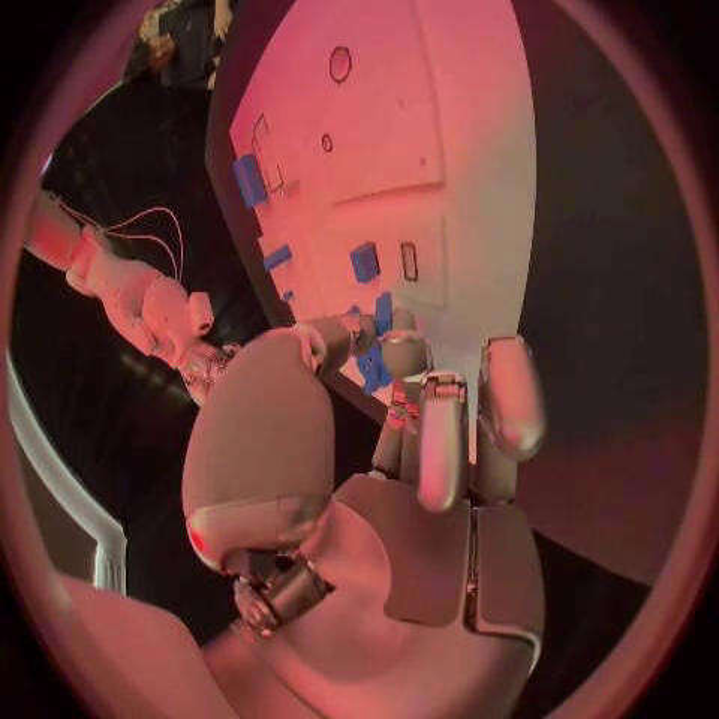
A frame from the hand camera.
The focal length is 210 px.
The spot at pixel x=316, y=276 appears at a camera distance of 25.3 cm.
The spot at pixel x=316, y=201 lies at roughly 17.9 cm from the camera.
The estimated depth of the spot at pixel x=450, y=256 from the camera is 12.1 cm.
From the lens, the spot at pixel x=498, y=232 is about 9.2 cm away.
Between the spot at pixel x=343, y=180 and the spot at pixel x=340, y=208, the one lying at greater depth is the spot at pixel x=340, y=208.
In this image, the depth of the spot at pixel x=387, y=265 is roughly 15.6 cm.
